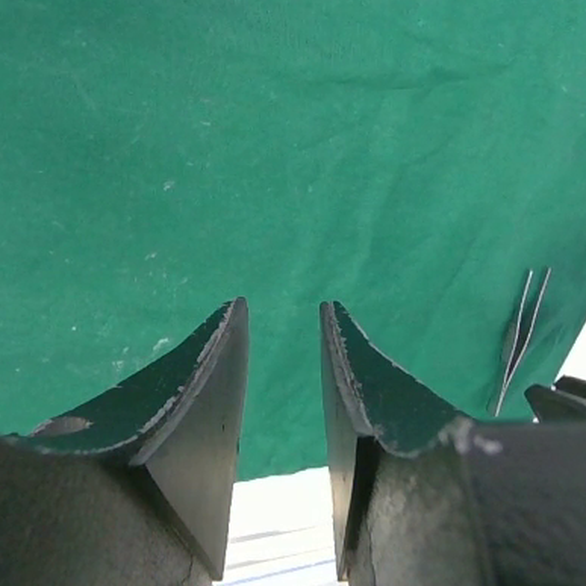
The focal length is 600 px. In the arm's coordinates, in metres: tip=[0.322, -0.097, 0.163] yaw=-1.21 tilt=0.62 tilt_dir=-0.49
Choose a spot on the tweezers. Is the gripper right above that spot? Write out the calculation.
Tweezers: at (523, 321)
Spot straight below the gripper: (144, 141)
Error right in the picture ≈ 0.274 m
Error up in the picture ≈ -0.190 m
Picture right, in the arm's axes = (cos(yaw), sin(yaw)) = (cos(-1.21), sin(-1.21)) = (0.353, -0.936)
Picture up, in the arm's axes = (-sin(yaw), cos(yaw)) = (0.936, 0.353)
Move = error right × picture right + error up × picture up = 0.274 × (0.353, -0.936) + (-0.190) × (0.936, 0.353) = (-0.081, -0.324) m
Target = tip + move = (0.322, -0.097) + (-0.081, -0.324) = (0.241, -0.421) m
Length of the move = √((-0.081)² + (-0.324)²) = 0.334 m
Lined up (within 0.02 m)? 0.334 ≥ 0.02, so no
